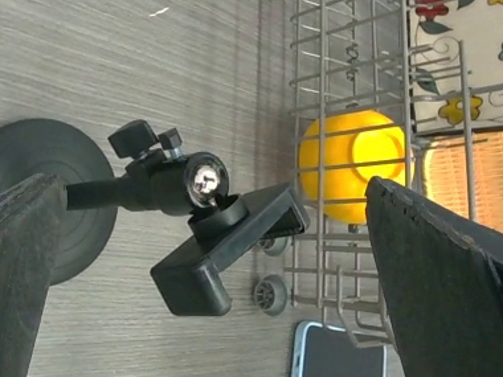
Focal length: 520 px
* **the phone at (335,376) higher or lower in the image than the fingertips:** lower
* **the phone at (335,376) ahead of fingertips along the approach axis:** 5.1cm
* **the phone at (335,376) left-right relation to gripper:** right
